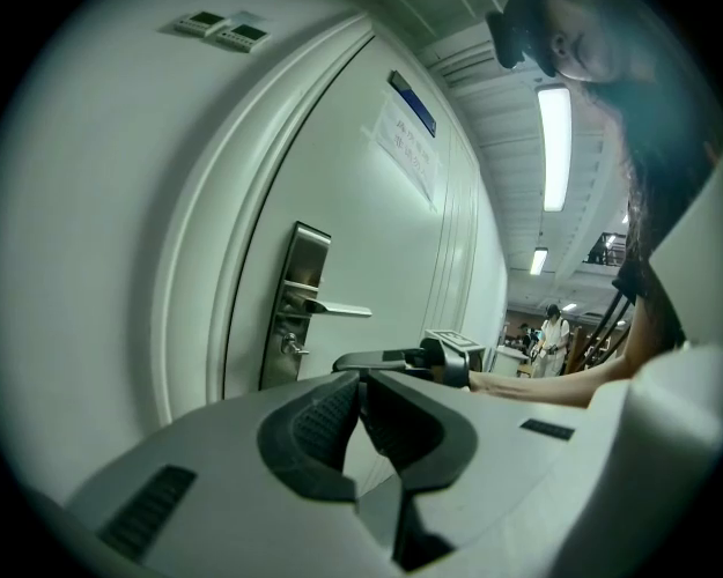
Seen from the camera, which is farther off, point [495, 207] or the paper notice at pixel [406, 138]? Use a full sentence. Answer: Comparing how far point [495, 207] and the paper notice at pixel [406, 138] are from the camera, the farther is point [495, 207].
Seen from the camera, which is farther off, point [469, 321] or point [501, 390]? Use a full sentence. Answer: Comparing how far point [469, 321] and point [501, 390] are from the camera, the farther is point [469, 321].
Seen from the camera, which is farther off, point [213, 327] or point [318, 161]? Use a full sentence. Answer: Comparing how far point [213, 327] and point [318, 161] are from the camera, the farther is point [318, 161].
